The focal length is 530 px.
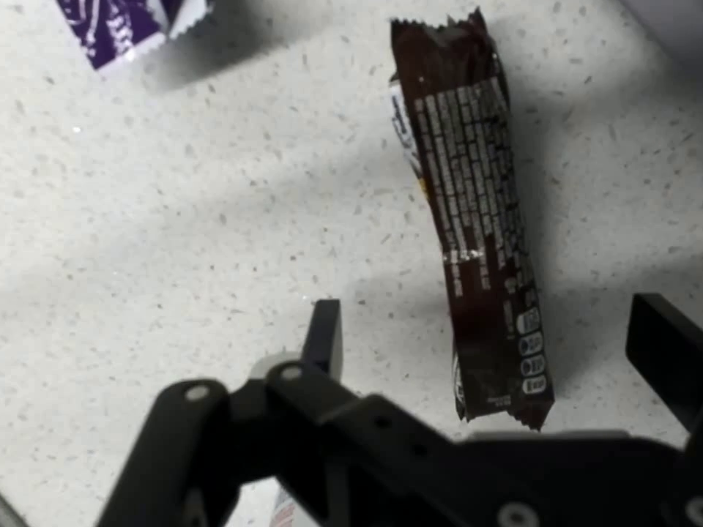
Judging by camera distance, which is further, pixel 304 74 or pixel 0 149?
pixel 0 149

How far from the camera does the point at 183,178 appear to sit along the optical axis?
0.586ft

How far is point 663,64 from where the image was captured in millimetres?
149

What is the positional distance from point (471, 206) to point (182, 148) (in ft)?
0.309

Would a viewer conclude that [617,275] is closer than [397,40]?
No

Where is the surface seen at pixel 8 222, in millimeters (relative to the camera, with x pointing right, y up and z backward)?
(-118, 14, -192)

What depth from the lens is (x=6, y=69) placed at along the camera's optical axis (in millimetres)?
168

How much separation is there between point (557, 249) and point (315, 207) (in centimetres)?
8.3

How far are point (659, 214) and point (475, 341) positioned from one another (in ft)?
0.244

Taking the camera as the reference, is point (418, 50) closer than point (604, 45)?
Yes

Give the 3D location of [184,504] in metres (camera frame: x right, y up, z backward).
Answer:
(-0.025, -0.036, -0.081)

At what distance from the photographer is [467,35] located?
0.440 ft

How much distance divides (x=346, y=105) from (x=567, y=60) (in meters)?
0.066

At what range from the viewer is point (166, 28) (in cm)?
12.8

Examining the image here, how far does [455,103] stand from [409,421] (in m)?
0.080

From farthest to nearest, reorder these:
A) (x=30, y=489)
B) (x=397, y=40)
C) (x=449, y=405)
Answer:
1. (x=30, y=489)
2. (x=449, y=405)
3. (x=397, y=40)

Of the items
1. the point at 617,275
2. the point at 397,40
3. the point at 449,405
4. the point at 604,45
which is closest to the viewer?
the point at 397,40

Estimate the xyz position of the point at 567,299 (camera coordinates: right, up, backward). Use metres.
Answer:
(0.077, -0.013, -0.186)

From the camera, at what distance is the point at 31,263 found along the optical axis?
0.652 ft

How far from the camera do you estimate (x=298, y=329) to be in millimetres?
202

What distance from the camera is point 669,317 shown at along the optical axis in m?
0.132

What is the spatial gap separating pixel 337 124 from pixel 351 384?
0.335 feet

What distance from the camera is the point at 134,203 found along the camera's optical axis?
0.605 feet
